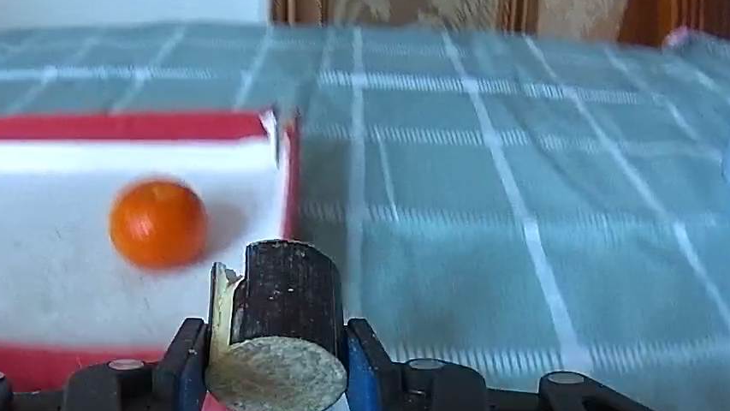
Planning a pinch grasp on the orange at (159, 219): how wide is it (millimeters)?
Approximately 44 mm
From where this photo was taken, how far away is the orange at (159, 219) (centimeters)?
Approximately 27.2 cm
